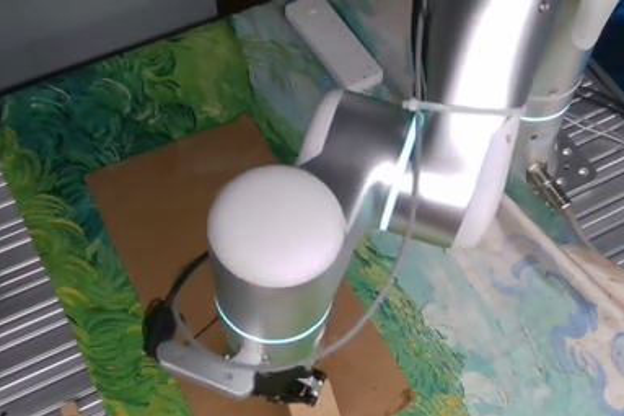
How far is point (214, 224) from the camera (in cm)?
48.2
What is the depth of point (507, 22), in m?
0.543
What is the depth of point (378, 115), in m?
0.583
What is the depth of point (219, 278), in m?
0.540
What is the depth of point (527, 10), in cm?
54.4
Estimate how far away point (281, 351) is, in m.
0.629
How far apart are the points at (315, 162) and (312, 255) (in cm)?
6.6
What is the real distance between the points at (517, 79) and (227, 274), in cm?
26.1
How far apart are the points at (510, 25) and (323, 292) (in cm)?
23.6
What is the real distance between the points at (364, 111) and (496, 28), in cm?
11.4
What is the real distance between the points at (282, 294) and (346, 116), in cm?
15.6
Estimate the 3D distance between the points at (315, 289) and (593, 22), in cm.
60.6
